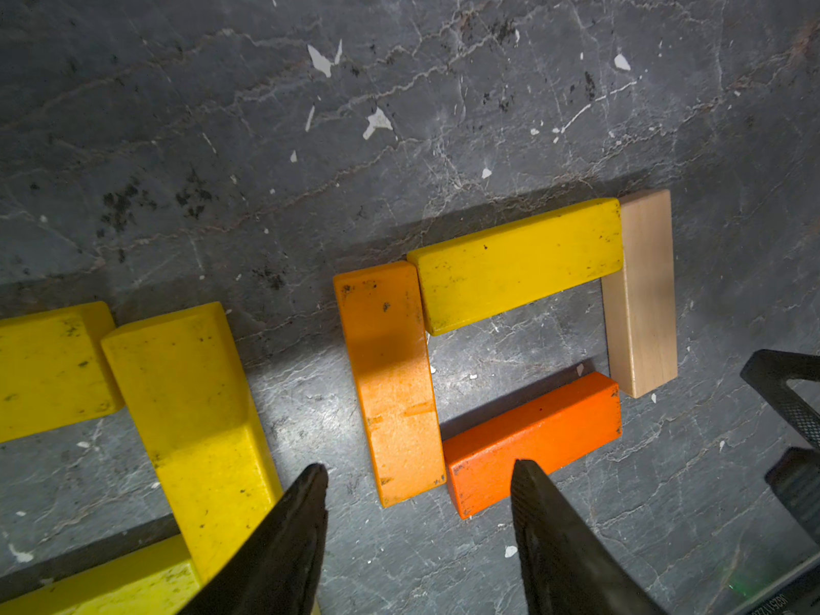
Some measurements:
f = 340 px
To bring the jaws onto the yellow block at pixel (495, 270) vertically in the wrist view, the gripper should travel 3.7 centimeters up.
The orange block at pixel (553, 430) is positioned to the gripper's right.
Relative to the jaws, the side-to-side position of the yellow block at pixel (495, 270) is 2.8 centimeters right.
